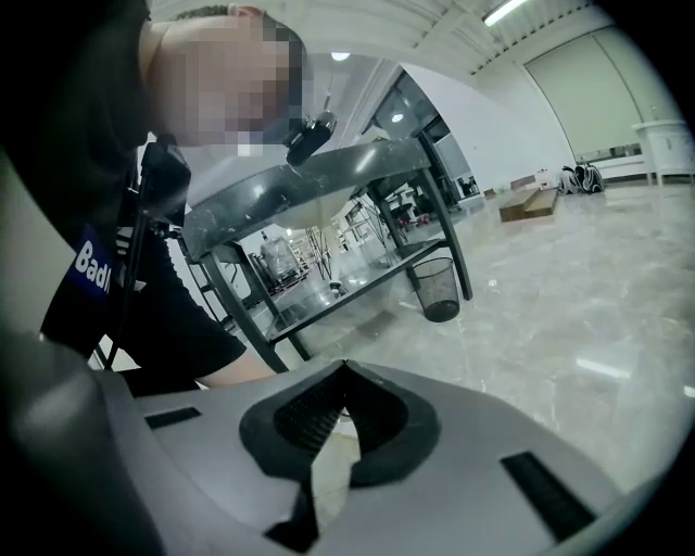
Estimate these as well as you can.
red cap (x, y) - no red cap in this image
